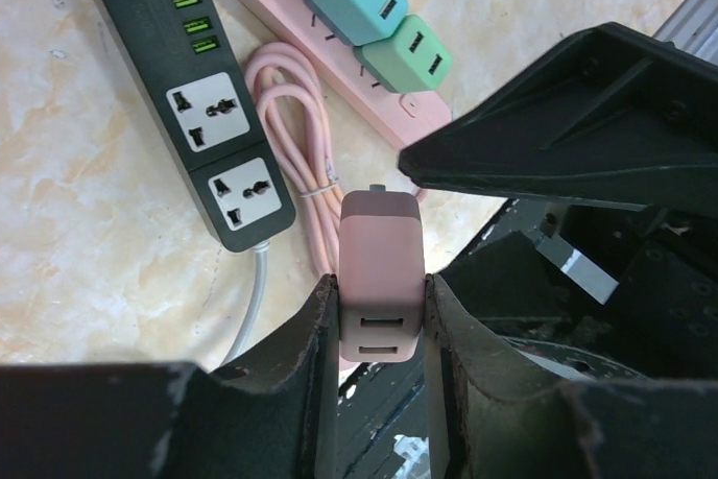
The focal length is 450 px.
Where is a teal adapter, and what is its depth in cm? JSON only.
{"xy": [358, 4], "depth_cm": 22.6}
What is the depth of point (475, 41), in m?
0.363
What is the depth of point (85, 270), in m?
0.252
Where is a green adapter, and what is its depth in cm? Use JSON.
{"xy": [406, 52], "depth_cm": 24.7}
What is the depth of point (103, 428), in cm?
3.1
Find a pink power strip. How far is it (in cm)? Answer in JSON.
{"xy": [352, 66], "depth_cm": 28.0}
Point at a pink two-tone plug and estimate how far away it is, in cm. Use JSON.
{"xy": [381, 260], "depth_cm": 13.4}
